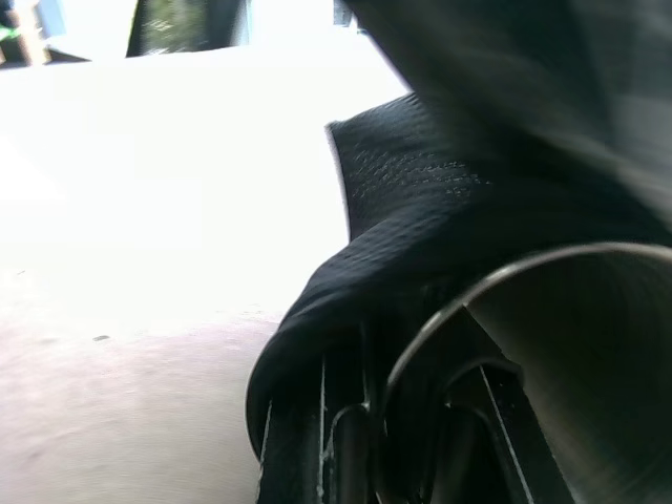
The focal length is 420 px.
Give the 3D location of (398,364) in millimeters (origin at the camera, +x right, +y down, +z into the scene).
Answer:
(11, 17, 64)

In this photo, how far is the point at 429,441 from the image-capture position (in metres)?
0.062

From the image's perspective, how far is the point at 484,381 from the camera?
60mm

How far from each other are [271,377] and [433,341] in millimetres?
26

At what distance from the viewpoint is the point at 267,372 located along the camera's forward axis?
2.59 inches

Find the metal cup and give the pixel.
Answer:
[567,348]

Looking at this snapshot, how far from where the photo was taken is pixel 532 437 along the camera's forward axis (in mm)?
56

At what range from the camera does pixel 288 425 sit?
5.8 cm

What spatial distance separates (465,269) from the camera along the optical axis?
0.211 feet

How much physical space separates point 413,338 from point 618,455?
0.065 meters

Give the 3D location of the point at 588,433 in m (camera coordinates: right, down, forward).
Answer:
(0.060, 0.042, 0.094)

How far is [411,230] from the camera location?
0.068 metres

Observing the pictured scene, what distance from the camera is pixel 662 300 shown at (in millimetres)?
79

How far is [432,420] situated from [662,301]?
55 mm

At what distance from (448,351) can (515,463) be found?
0.017 metres
